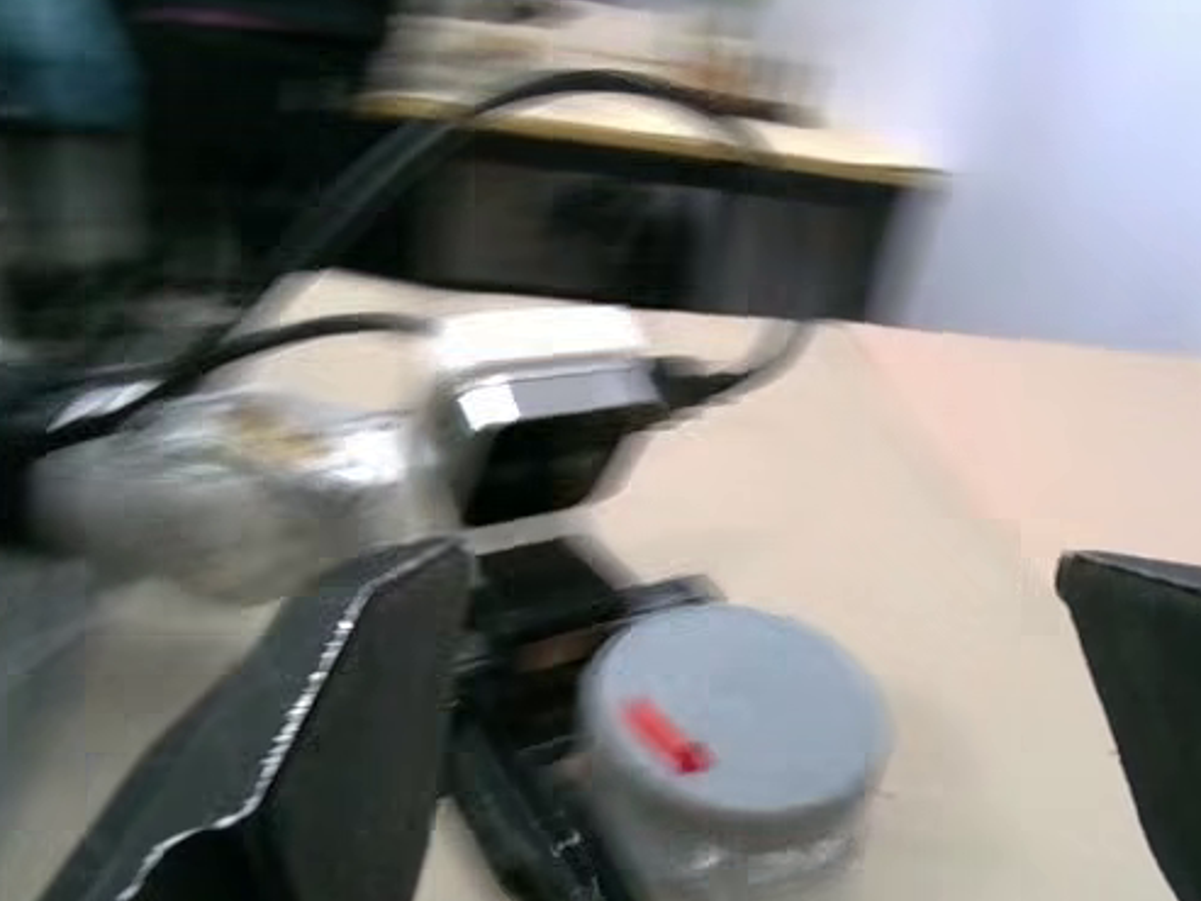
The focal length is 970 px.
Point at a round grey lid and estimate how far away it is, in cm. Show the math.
Position in the image: (727, 712)
Endpoints: (585, 683), (882, 757)
Span in the image = √((882 - 585)² + (757 - 683)²) = 306 px
Real span ≈ 6.8 cm
Depth = focal length · real span / span in the image = 970 · 6.8 / 306 = 21.6 cm
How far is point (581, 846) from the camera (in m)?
0.21
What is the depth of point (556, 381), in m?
0.21
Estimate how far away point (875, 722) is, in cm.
21.2
